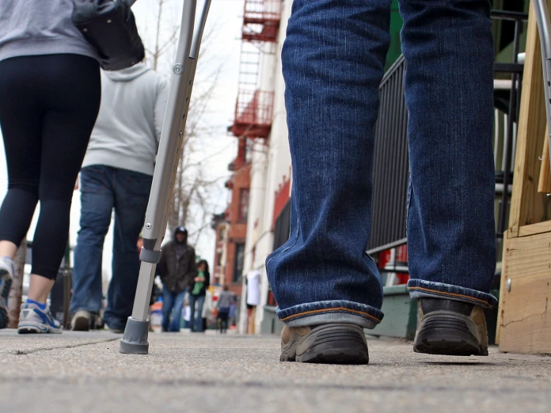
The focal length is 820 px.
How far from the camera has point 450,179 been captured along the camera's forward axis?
1.94m

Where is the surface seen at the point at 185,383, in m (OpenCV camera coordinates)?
(-0.11, 0.22, 1.03)

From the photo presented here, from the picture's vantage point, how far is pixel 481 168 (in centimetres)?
195

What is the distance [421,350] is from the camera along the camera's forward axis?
1834mm

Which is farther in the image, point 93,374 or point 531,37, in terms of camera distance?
point 531,37

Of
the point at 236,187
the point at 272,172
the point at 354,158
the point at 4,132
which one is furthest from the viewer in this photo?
the point at 236,187

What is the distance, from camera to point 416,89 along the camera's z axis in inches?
78.7

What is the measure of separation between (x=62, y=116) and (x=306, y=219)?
1.92 m

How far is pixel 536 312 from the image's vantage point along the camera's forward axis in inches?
109

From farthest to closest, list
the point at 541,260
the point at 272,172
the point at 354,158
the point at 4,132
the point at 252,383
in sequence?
the point at 272,172 > the point at 4,132 > the point at 541,260 > the point at 354,158 > the point at 252,383

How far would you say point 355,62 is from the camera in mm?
1837

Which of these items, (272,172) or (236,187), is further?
(236,187)

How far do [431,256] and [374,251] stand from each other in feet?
9.85

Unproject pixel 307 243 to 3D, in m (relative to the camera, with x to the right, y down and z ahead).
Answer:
(0.07, 0.08, 1.74)

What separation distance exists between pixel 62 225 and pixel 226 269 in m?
45.4

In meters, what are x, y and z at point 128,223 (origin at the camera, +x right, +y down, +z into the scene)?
(-0.96, 0.11, 5.32)

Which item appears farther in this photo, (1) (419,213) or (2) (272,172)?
(2) (272,172)

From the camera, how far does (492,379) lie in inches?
49.0

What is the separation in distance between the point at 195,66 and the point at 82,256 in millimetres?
3347

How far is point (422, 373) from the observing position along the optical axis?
133 centimetres

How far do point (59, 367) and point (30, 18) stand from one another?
2515mm

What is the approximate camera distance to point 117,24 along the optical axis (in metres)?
3.34

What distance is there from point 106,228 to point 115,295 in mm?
443
